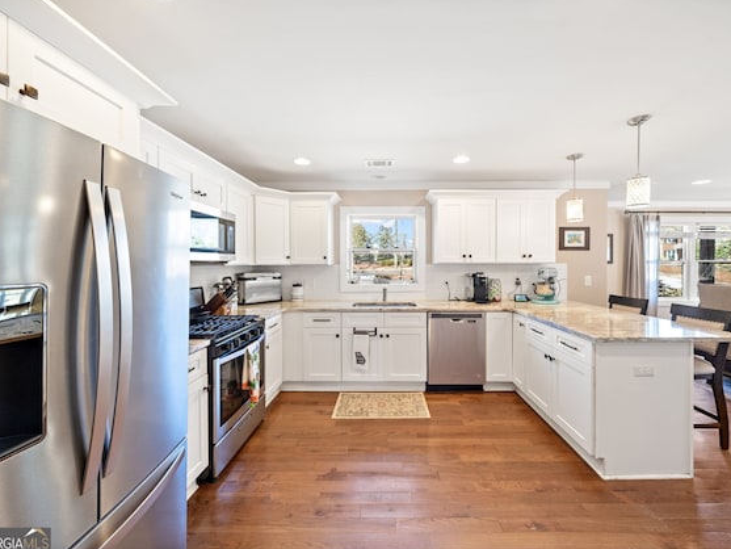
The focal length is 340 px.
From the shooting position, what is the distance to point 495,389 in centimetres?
361

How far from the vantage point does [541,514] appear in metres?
1.81

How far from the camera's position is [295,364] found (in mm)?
3685

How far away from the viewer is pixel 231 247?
3004 mm

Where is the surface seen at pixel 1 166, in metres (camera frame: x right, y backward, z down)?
(-0.74, -0.75, -0.22)

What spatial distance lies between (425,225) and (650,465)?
10.1ft

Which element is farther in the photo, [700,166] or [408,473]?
[700,166]

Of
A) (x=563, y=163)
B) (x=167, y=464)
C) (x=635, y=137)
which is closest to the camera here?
(x=167, y=464)

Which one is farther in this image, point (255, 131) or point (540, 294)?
point (540, 294)

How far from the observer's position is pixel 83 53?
1295 millimetres

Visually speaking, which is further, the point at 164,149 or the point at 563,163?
the point at 563,163

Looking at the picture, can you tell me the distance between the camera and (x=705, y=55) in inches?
64.9

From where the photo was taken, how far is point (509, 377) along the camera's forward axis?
3.52m

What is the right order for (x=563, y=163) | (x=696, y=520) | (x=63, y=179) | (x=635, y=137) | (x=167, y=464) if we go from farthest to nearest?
(x=563, y=163)
(x=635, y=137)
(x=696, y=520)
(x=167, y=464)
(x=63, y=179)

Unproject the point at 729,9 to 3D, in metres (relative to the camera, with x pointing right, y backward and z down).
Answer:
(1.55, -1.36, -1.13)

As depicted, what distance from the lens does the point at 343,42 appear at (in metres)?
1.68

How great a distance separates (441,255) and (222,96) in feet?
8.79

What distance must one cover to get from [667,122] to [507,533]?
300 centimetres

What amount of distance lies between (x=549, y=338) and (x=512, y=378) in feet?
3.15

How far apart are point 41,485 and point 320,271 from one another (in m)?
3.63

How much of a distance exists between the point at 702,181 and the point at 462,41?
15.2ft

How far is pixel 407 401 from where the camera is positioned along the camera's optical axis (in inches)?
133

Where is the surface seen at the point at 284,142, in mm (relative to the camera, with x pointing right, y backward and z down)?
(-700, -3040, -1151)
